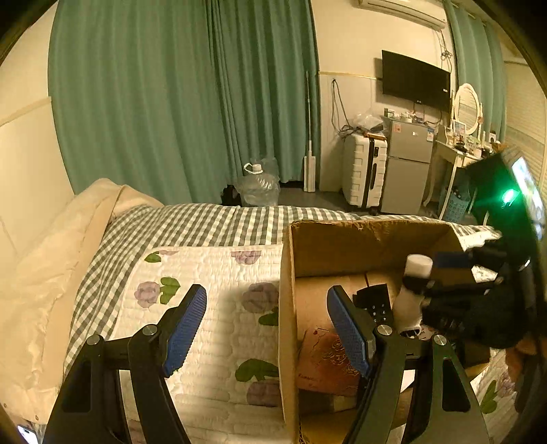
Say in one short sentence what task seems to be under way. Items seem to be getting packed into or taken out of an open box.
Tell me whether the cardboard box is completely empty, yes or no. No, it has items inside.
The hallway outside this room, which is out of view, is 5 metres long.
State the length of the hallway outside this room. The hallway is 5 metres long.
From where the camera sits, does the reddish embossed box seen at 325,362 lie nearer than the spot seen at 374,302? Yes or no? Yes.
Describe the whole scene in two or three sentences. An open cardboard box holding several items sits on a bed with striped and floral bedding, with black gripper fingers with blue pads in front and another dark gripper device at the right. Behind the bed are long green curtains, a pale suitcase, a small grey fridge and a wall-mounted screen. A round mirror stands on a small table at the right.
